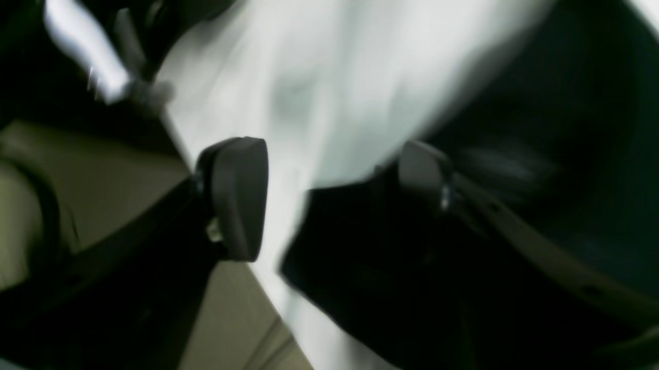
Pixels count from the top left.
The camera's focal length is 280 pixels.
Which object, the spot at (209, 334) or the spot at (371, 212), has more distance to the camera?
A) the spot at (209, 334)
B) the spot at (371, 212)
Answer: A
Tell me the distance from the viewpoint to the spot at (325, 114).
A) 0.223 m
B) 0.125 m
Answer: A
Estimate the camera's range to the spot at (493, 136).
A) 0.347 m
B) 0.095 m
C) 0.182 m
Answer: C
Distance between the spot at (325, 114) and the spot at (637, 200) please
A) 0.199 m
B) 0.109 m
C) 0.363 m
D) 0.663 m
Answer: A
